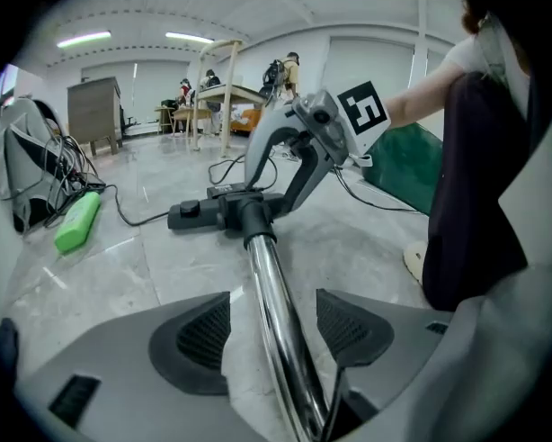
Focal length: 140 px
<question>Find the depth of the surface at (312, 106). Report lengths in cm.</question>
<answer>Looks like 12.6 centimeters.</answer>
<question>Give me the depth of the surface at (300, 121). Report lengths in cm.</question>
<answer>Maybe 14.3 centimeters.</answer>
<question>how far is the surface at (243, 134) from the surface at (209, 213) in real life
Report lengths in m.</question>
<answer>It's about 3.294 meters.</answer>
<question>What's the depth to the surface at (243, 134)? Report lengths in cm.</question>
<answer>About 279.0 centimeters.</answer>
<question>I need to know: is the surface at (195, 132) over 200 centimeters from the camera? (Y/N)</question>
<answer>N</answer>
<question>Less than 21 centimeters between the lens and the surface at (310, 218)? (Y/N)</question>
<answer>N</answer>
